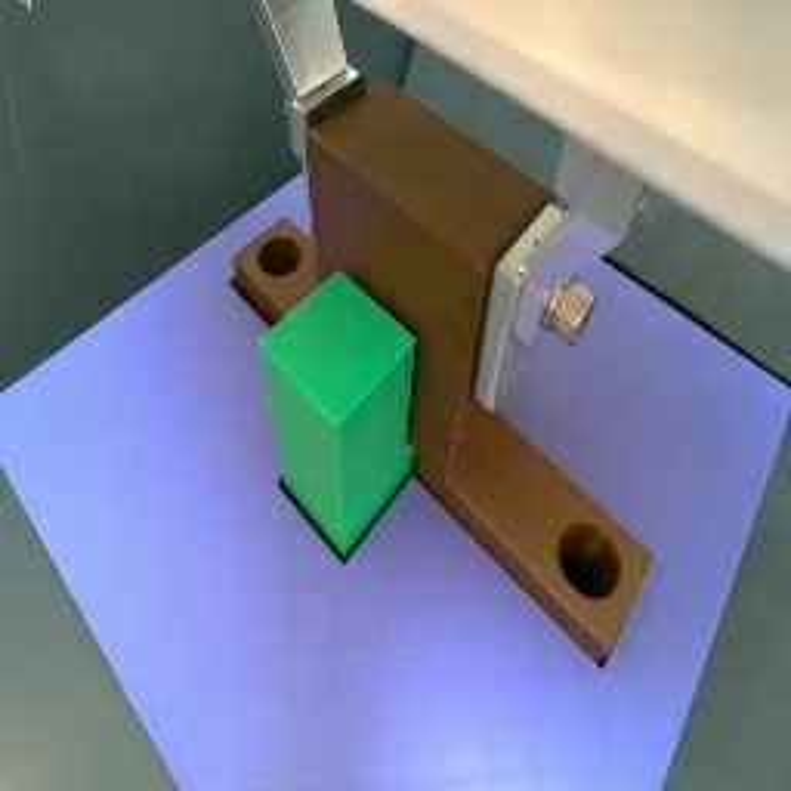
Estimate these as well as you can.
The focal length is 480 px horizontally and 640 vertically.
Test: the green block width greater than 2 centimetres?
Yes.
